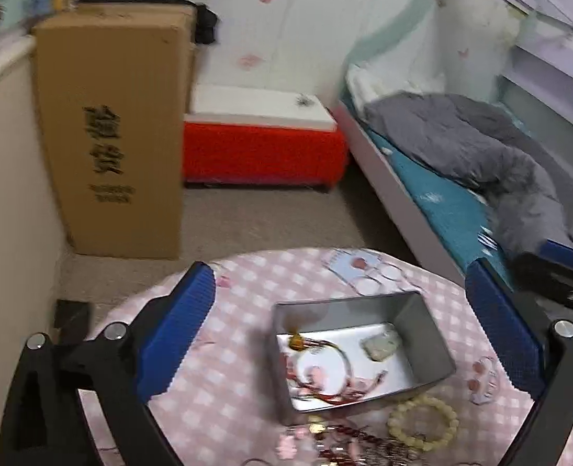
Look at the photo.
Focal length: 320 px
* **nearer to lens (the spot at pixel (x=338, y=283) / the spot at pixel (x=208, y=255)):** The spot at pixel (x=338, y=283).
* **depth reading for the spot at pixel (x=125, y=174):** 88.1 centimeters.
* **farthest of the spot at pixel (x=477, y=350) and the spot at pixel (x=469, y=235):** The spot at pixel (x=469, y=235).
